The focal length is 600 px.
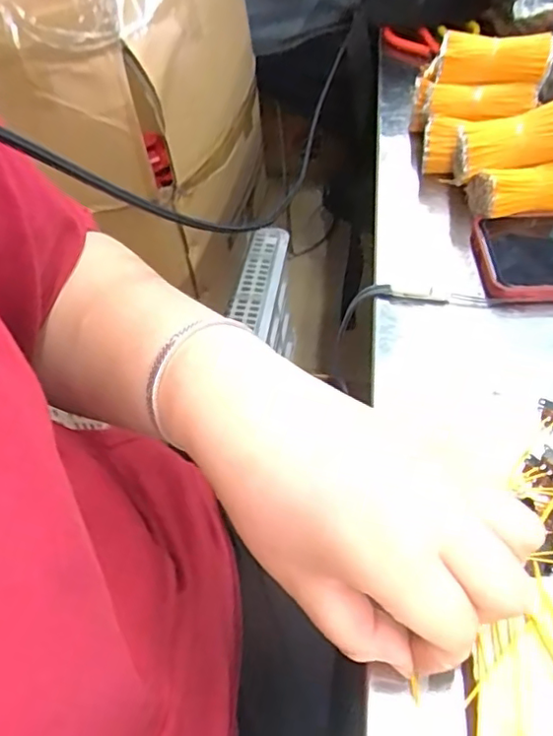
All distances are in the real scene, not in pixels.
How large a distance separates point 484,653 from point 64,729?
15.2cm

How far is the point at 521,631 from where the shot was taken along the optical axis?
238 mm

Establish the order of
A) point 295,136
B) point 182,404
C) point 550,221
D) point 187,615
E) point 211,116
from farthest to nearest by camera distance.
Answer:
point 295,136
point 211,116
point 550,221
point 187,615
point 182,404

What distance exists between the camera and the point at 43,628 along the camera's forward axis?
177 mm

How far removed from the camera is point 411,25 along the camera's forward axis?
25.36 inches

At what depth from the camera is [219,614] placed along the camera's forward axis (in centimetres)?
34.1

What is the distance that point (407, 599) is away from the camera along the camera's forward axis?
0.197 metres

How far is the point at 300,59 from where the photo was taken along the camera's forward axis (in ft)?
3.573

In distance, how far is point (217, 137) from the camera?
0.761 meters

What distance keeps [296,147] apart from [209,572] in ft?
3.817

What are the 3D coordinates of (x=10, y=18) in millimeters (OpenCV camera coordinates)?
(-249, -328, 552)

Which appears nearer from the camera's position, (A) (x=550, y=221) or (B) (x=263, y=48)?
(A) (x=550, y=221)

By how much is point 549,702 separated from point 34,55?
647 millimetres

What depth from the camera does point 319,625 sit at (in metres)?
0.235

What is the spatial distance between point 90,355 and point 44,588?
5.45 inches

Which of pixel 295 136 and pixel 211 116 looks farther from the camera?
pixel 295 136

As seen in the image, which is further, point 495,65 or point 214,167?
point 214,167

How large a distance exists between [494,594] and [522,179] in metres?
0.303

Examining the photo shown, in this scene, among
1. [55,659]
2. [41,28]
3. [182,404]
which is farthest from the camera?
[41,28]

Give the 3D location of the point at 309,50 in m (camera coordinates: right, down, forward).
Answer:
(0.059, -0.580, 1.067)

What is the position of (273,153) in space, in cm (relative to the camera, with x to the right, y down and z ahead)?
(-0.7, -51.0, 139.7)

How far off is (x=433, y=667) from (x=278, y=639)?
0.574 ft

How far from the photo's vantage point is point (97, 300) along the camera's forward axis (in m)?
0.305
